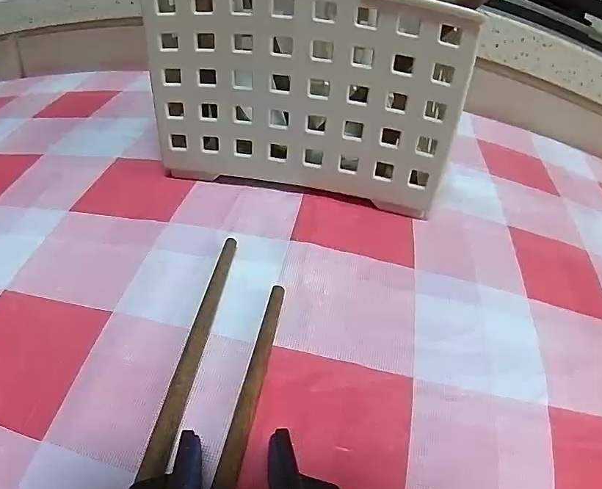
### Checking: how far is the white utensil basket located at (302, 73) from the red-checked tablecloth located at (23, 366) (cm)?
16.2 cm

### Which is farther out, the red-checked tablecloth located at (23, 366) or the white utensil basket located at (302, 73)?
The white utensil basket

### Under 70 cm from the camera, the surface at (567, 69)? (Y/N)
Y

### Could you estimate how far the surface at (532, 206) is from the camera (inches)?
10.1 in

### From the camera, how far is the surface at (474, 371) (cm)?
15.5 cm

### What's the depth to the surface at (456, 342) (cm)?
16.5 cm

